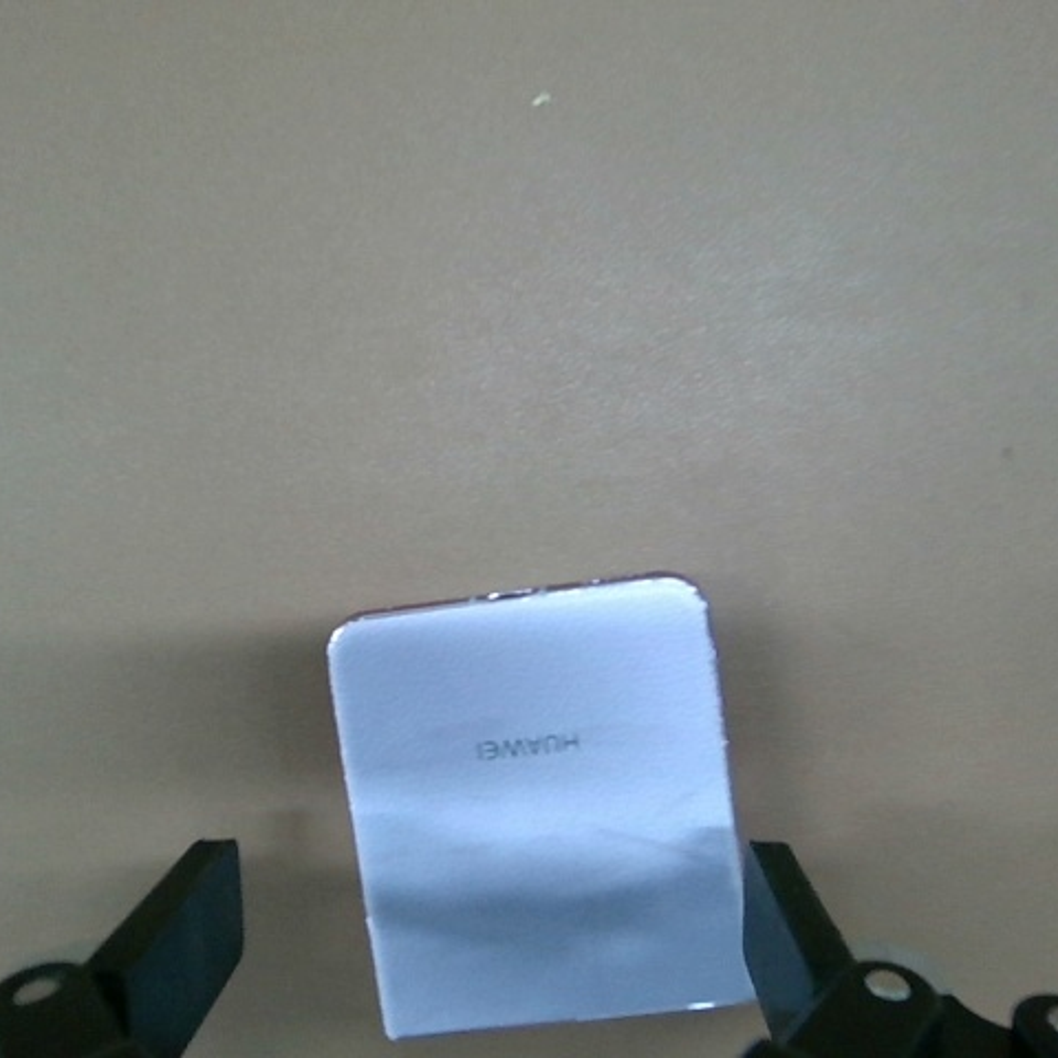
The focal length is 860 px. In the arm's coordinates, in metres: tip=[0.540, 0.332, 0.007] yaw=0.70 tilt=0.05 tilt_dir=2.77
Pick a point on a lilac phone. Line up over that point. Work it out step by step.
Lilac phone: at (536, 805)
Spot straight below the gripper: (493, 861)
Gap right in the image ≈ 0.008 m
Gap up in the image ≈ 0.011 m
Image right, in the arm's axes = (cos(yaw), sin(yaw)) = (cos(0.70), sin(0.70)) = (0.765, 0.644)
Image up, in the arm's axes = (-sin(yaw), cos(yaw)) = (-0.644, 0.765)
Move = gap right × image right + gap up × image up = 0.008 × (0.765, 0.644) + 0.011 × (-0.644, 0.765) = (-0.001, 0.014) m
New position = tip + move = (0.540, 0.332) + (-0.001, 0.014) = (0.539, 0.346) m
Length of the move = √((-0.001)² + 0.014²) = 0.014 m
Lined up to begin with (within 0.02 m)? 0.014 < 0.02, so yes
